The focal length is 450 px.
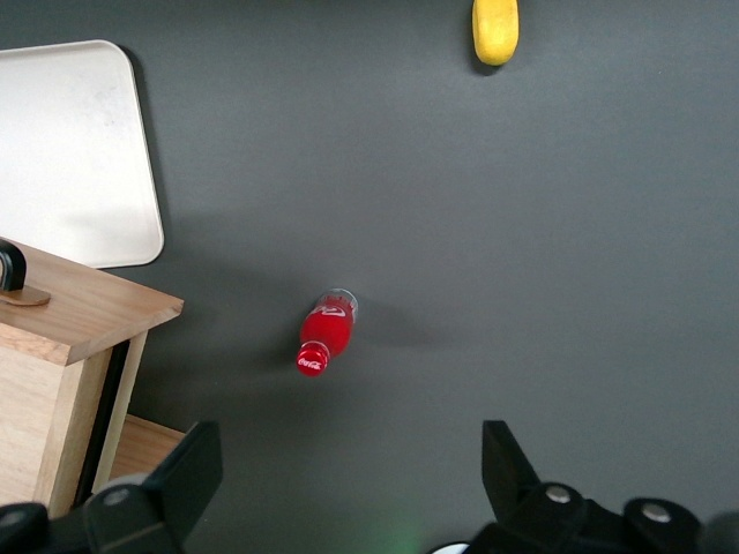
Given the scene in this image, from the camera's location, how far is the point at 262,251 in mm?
582

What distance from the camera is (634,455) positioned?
630mm

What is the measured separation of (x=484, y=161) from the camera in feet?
1.822

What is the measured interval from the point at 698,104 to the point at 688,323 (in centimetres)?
28.0

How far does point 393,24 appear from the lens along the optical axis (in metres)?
0.527

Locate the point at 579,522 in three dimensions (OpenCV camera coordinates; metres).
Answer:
(0.040, 0.048, 0.087)

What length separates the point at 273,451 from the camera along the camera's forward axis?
0.638 m

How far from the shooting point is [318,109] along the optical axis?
0.546 meters

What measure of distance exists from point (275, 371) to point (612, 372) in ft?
1.520

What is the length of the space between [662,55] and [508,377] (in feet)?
1.453

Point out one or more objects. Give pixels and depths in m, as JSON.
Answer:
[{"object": "handle", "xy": [9, 266], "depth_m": 0.289}]

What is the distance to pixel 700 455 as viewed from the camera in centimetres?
62.9

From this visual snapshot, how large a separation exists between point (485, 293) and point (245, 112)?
383 millimetres

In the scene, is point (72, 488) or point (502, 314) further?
point (502, 314)

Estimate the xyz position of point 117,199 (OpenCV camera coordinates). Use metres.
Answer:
(-0.332, -0.102, 0.569)

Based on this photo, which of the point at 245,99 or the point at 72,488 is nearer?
the point at 72,488

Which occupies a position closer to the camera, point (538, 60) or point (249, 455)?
point (538, 60)

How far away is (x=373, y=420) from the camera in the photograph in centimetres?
62.6
